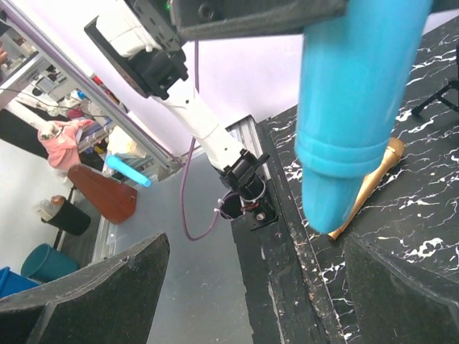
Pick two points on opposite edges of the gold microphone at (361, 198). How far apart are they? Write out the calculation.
Physical size ~ 22.6 cm
Edge pixels: (335, 239), (400, 141)
Size in pixels = sqrt((400 - 335)**2 + (239 - 141)**2) = 118 px
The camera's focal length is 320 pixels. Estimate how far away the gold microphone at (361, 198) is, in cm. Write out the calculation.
Depth = focal length * physical size / size in pixels = 320 * 22.6 / 118 = 61.3 cm
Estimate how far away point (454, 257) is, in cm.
48.0
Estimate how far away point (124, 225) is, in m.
0.946
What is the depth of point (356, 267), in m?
0.128
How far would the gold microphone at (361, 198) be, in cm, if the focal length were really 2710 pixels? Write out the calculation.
Depth = focal length * physical size / size in pixels = 2710 * 22.6 / 118 = 519.0 cm
